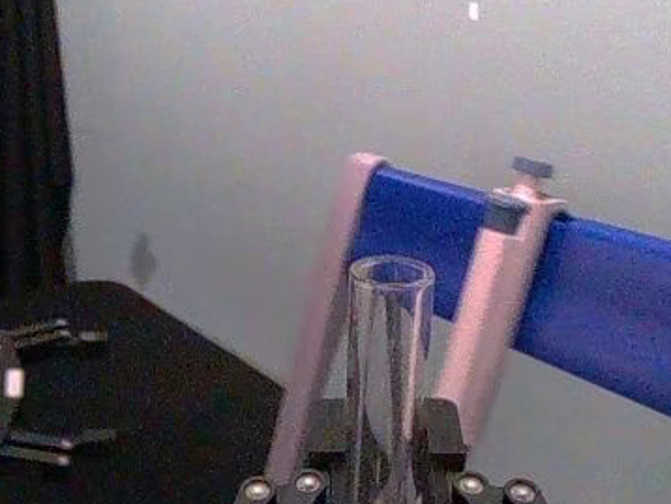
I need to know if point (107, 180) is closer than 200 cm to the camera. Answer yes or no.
Yes
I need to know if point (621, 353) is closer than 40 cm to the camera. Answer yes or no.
Yes
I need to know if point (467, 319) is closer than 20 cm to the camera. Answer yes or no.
No
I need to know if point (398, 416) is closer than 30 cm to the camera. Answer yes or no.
Yes
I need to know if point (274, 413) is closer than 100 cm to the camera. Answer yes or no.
Yes
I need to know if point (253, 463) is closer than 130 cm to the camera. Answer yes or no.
Yes
